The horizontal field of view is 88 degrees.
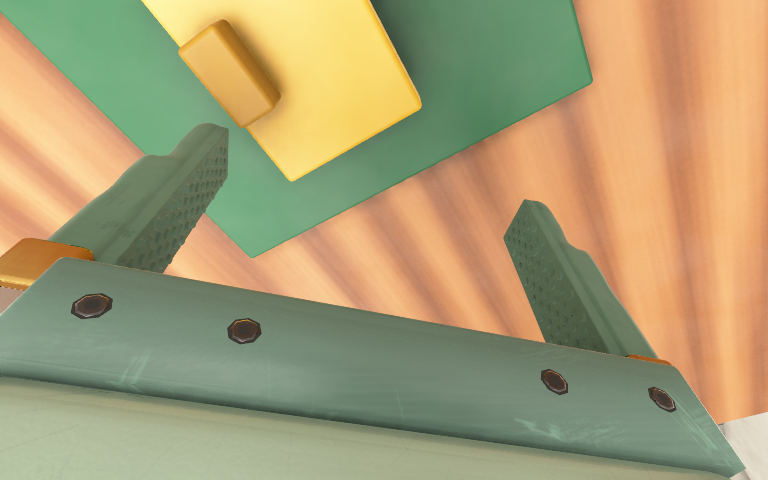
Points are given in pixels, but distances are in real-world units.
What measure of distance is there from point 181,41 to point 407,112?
0.081m

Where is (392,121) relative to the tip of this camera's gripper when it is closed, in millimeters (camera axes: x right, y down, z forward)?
(5, -25, 0)

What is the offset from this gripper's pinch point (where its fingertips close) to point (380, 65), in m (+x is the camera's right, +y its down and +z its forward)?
(0.001, -0.041, -0.012)

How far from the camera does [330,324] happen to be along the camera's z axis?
6.3 cm

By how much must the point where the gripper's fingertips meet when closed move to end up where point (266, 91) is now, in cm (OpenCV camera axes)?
(-3.7, -3.0, -1.8)

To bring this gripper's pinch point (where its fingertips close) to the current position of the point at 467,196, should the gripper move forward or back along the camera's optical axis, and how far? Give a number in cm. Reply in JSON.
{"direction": "forward", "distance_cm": 6.8}

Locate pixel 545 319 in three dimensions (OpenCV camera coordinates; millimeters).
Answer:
(50, 25, 124)

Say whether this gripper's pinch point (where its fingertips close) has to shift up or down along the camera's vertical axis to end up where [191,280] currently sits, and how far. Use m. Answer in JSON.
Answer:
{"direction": "down", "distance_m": 0.026}

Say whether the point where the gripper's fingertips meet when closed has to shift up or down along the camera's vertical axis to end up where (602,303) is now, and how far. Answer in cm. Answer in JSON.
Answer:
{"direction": "down", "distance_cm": 3.7}

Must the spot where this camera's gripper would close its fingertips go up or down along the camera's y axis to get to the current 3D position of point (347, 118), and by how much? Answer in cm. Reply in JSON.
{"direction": "up", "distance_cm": 2.6}

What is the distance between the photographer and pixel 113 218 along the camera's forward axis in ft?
0.285

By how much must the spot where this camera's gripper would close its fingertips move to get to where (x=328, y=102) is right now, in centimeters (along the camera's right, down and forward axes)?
(-1.8, -3.1, -0.5)

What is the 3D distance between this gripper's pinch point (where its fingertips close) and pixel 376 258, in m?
0.099

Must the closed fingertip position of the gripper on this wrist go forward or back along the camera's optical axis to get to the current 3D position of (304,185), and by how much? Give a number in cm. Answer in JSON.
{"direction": "forward", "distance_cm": 5.4}

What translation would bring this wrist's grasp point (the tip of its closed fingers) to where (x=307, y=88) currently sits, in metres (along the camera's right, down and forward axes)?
(-0.026, -0.035, -0.008)

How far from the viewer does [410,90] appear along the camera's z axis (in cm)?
14.4

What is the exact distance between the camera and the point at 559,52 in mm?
168

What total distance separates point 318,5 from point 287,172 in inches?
2.46

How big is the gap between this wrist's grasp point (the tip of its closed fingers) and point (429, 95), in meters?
0.057
